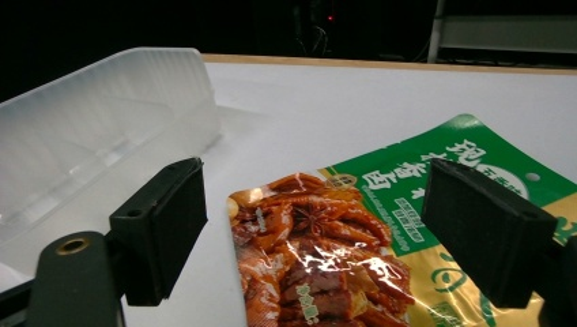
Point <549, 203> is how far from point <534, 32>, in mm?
~1540 mm

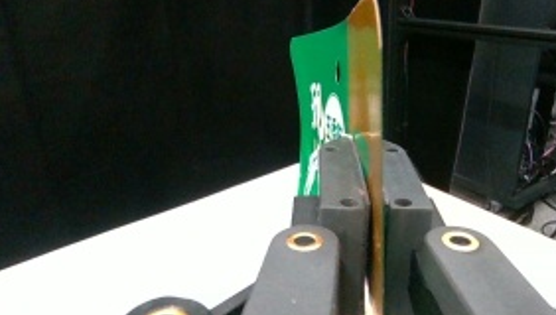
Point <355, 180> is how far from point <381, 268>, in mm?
~20 mm

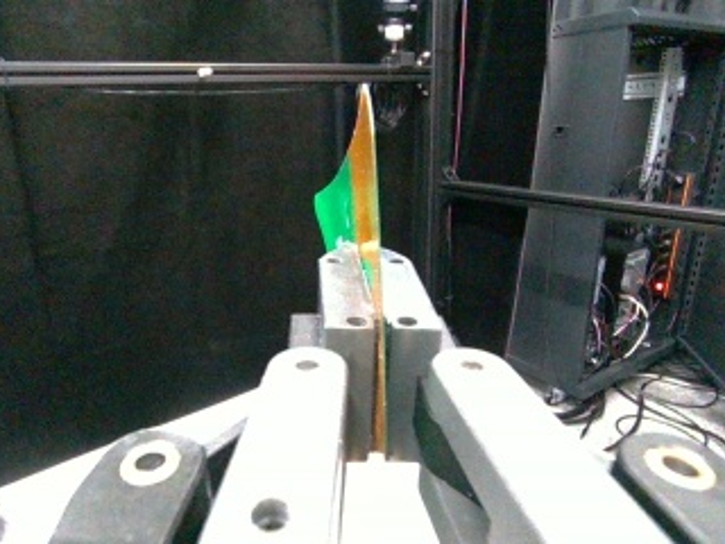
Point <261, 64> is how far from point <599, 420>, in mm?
~1464 mm

